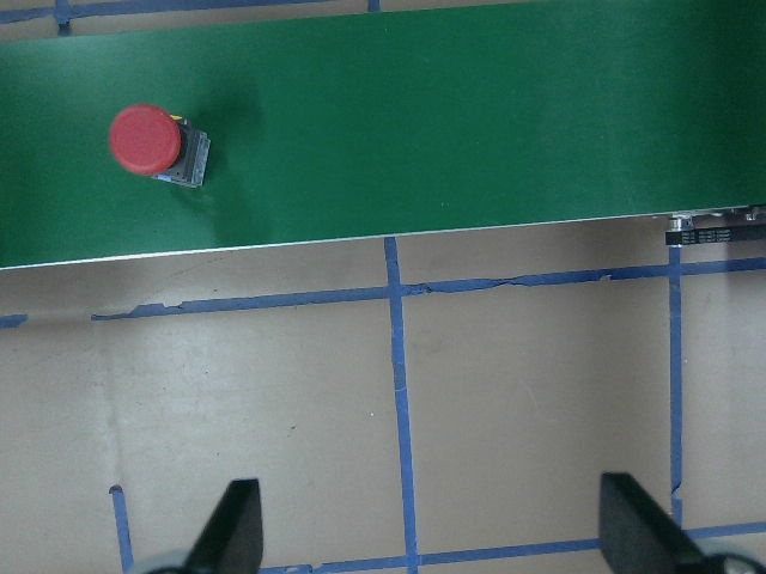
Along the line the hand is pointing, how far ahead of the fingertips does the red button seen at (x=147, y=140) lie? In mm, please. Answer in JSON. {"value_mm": 166}
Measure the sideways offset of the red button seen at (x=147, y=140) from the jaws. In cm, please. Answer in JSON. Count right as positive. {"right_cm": -14.6}
